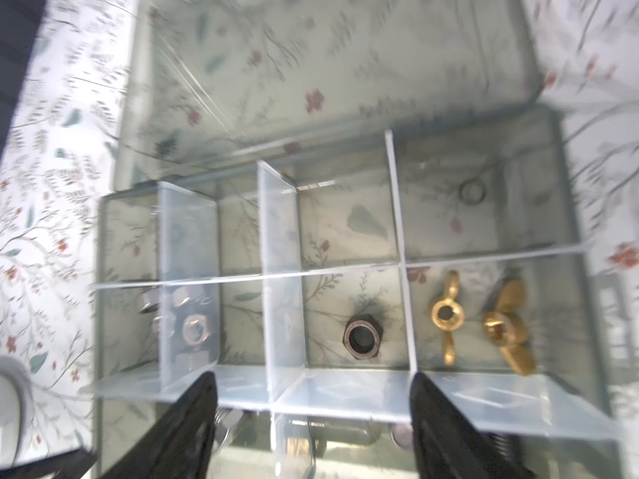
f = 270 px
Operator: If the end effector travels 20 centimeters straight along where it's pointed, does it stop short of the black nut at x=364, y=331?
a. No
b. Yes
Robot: a
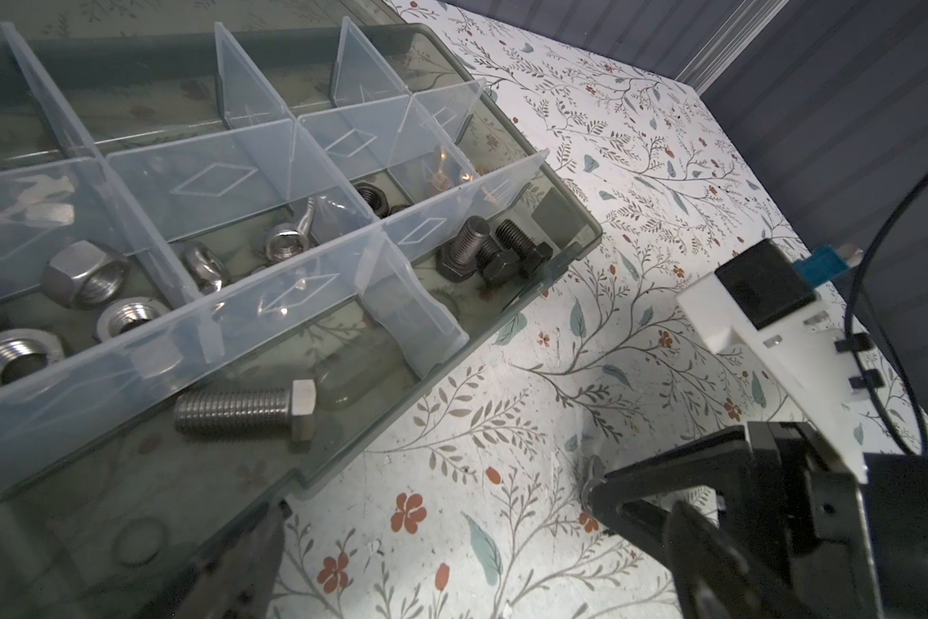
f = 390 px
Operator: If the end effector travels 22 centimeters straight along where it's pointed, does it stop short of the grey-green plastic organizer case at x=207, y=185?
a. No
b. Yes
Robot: a
